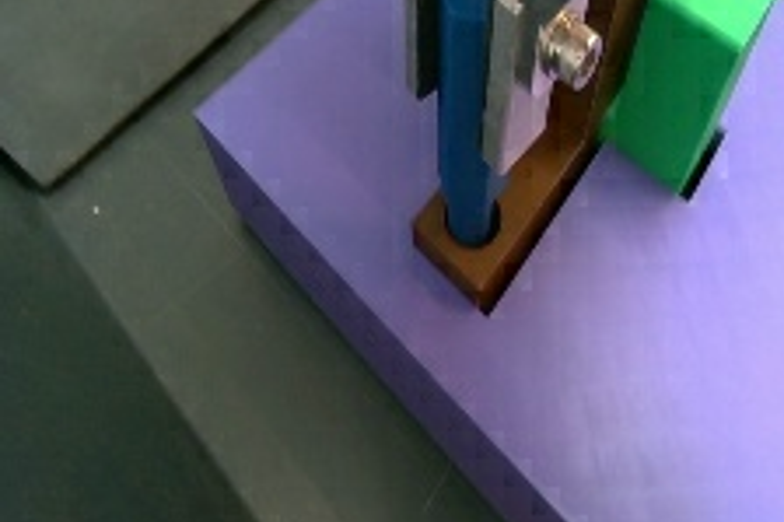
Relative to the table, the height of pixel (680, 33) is 10 centimetres.
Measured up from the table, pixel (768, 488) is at 5 centimetres.
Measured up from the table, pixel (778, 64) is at 5 centimetres.
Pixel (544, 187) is 6 centimetres above the table.
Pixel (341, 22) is 5 centimetres above the table.
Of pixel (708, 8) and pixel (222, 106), pixel (708, 8) is higher.
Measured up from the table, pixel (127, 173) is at 0 centimetres.
